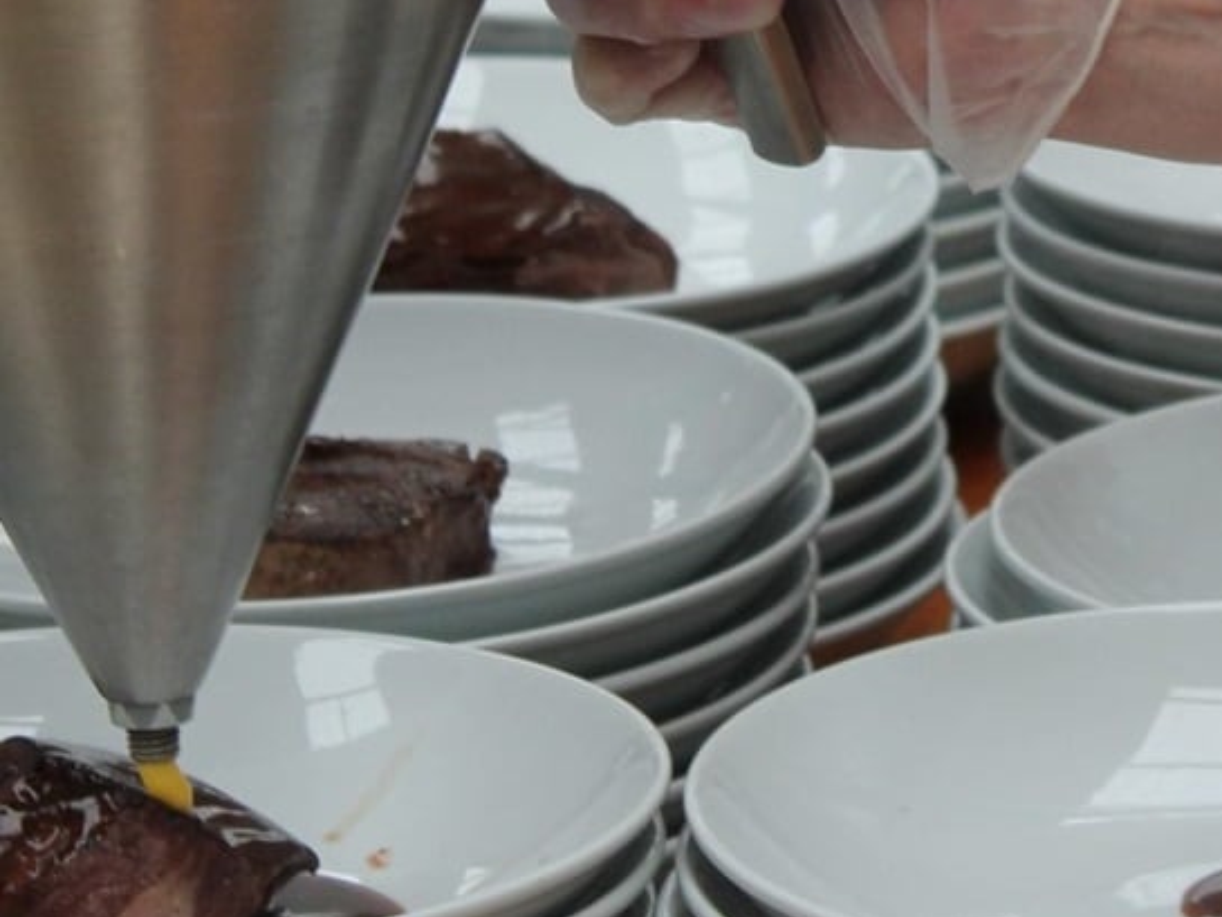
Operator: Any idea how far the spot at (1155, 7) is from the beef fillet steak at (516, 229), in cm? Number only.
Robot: 32.5
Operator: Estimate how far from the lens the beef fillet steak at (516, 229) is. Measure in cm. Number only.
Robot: 167.0
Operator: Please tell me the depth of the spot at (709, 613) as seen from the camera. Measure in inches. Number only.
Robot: 57.3
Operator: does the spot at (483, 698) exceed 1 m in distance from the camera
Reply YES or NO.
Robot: YES
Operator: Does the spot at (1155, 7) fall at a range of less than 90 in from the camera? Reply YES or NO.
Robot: YES
